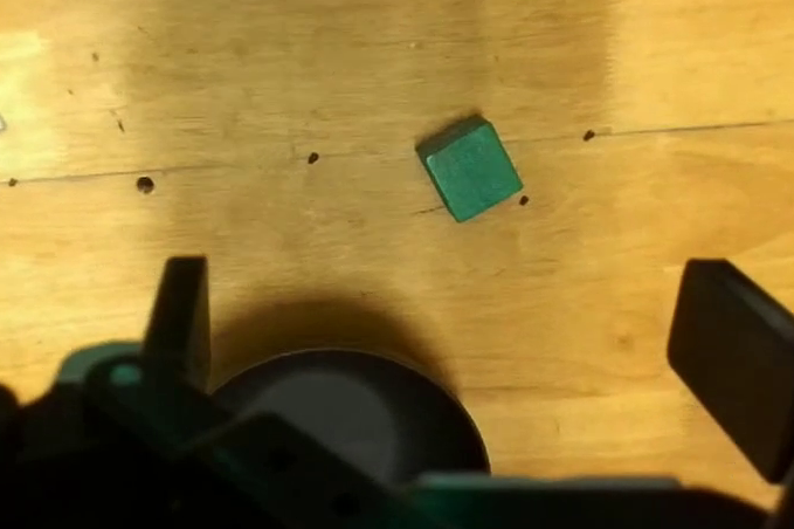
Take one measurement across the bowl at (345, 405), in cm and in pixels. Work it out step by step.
Physical size ≈ 14.0 cm
Edge pixels: (263, 361), (488, 467)
Size in the image = sqrt((488 - 263)^2 + (467 - 361)^2) = 249 px
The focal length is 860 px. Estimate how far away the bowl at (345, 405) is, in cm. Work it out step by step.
Depth = focal length * physical size / size in the image = 860 * 14.0 / 249 = 48.4 cm
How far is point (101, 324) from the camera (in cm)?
47.8
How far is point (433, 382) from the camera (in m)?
0.459
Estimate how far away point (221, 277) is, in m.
0.472
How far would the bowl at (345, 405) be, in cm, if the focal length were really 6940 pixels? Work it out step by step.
Depth = focal length * physical size / size in the image = 6940 * 14.0 / 249 = 390.2 cm
